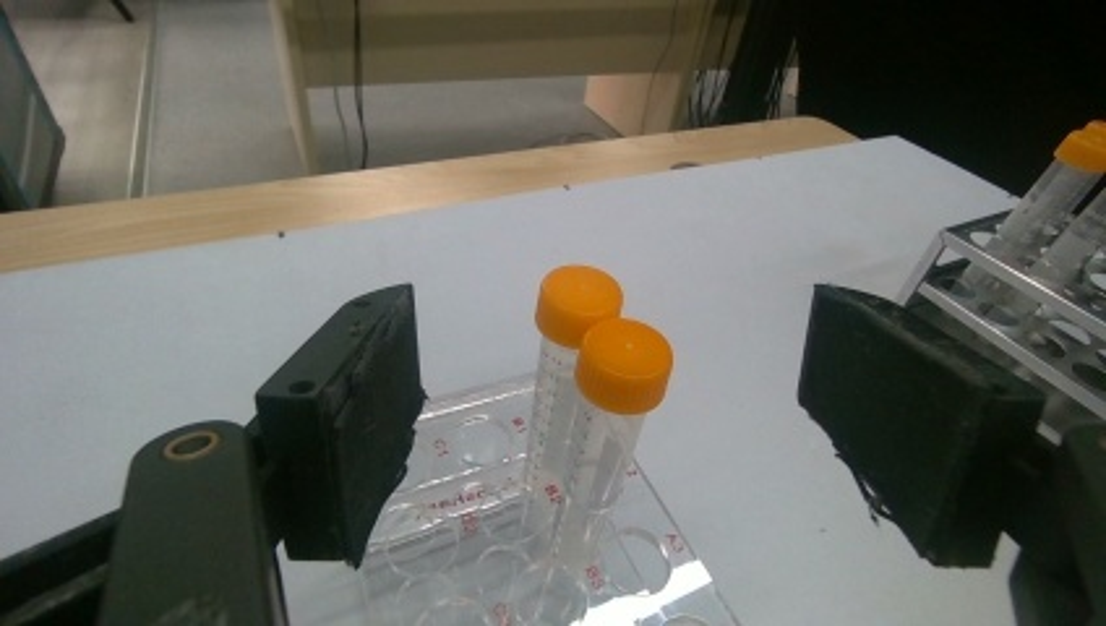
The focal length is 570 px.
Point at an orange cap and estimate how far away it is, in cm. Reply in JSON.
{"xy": [624, 366], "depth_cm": 12.1}
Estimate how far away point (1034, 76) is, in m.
0.947
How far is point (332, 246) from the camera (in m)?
0.338
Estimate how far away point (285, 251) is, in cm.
33.0
